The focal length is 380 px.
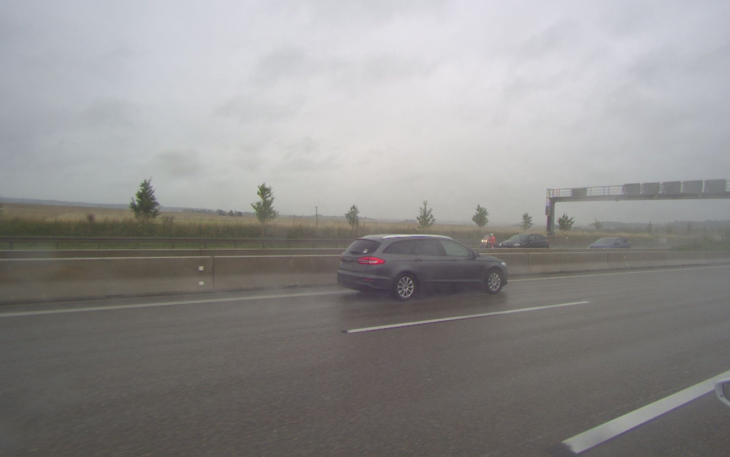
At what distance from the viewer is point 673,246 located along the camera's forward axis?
25825mm

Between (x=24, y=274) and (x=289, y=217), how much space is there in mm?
25911

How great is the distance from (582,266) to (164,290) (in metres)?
17.0

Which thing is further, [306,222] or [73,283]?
[306,222]

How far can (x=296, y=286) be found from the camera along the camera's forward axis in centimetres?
717

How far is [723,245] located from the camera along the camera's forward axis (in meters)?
27.8

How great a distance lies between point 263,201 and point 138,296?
2852 cm

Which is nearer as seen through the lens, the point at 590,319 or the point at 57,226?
the point at 590,319

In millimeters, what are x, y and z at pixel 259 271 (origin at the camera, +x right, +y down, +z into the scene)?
(-1933, 752, 6917)

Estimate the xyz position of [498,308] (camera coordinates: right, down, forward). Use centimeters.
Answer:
(270, 154, 756)

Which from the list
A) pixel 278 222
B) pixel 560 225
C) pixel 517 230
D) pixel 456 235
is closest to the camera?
pixel 278 222

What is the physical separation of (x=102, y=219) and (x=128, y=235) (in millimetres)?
4280

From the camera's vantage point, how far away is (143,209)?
31.4 meters

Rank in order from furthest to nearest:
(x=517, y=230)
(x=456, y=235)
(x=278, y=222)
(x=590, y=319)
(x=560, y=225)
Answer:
1. (x=560, y=225)
2. (x=517, y=230)
3. (x=456, y=235)
4. (x=278, y=222)
5. (x=590, y=319)

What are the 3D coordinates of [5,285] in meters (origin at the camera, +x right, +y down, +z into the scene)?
(-7.00, 1.06, 7.40)

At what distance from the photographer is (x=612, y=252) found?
18840 millimetres

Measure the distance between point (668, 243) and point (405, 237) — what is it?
20724 millimetres

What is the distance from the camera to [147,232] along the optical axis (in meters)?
26.8

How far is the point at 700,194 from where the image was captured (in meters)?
36.2

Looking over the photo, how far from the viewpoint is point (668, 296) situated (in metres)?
9.21

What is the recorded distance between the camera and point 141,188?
31.7m

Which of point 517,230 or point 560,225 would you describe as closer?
point 517,230

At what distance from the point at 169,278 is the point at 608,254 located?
753 inches
